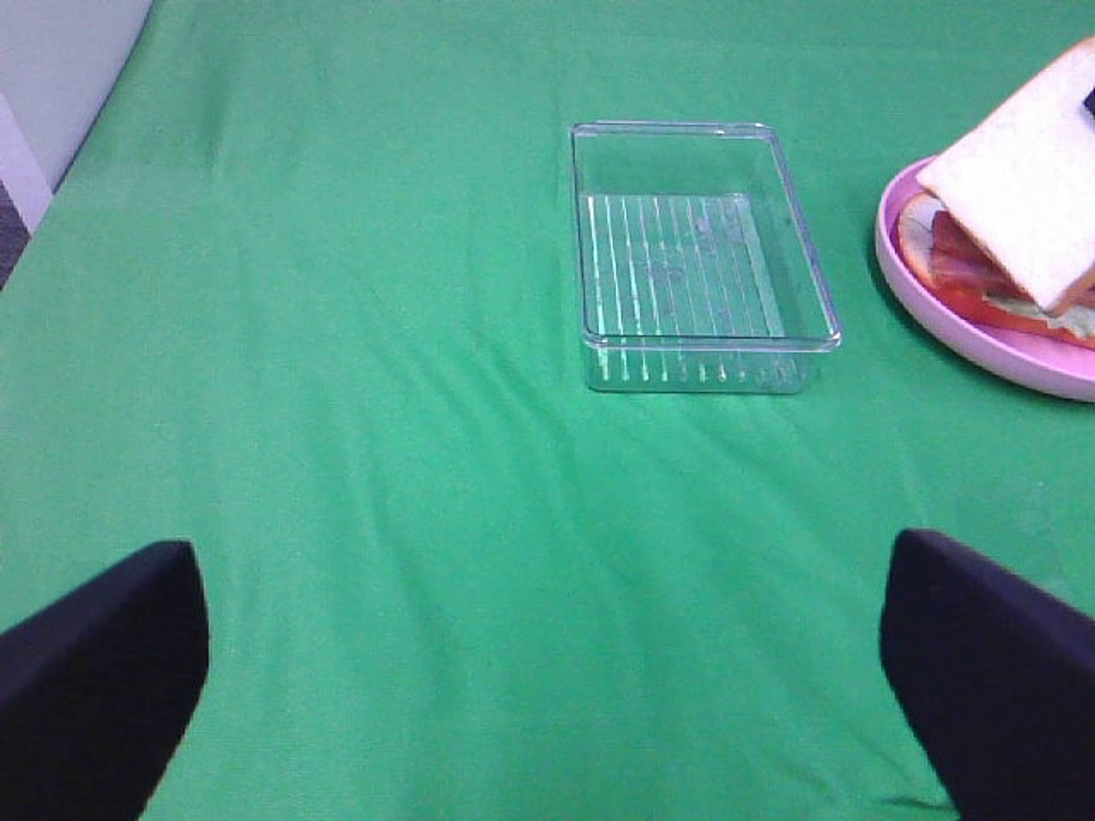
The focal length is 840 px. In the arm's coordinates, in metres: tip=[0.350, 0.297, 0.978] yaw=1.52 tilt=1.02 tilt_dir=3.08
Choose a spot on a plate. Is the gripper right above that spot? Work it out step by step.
Plate: pixel (1039, 363)
Spot straight below the gripper: below the image
Gap right in the image ≈ 0.275 m
Gap up in the image ≈ 0.234 m
Image right, in the arm's axes = (cos(yaw), sin(yaw)) = (cos(1.52), sin(1.52)) = (0.051, 0.999)
Image up, in the arm's axes = (-sin(yaw), cos(yaw)) = (-0.999, 0.051)
Move = gap right × image right + gap up × image up = 0.275 × (0.051, 0.999) + 0.234 × (-0.999, 0.051) = (-0.220, 0.287) m
Target = tip + move = (0.350, 0.297) + (-0.220, 0.287) = (0.130, 0.584) m
Distance to move = √((-0.220)² + 0.287²) = 0.362 m
Lined up (within 0.02 m)? 0.362 ≥ 0.02, so no
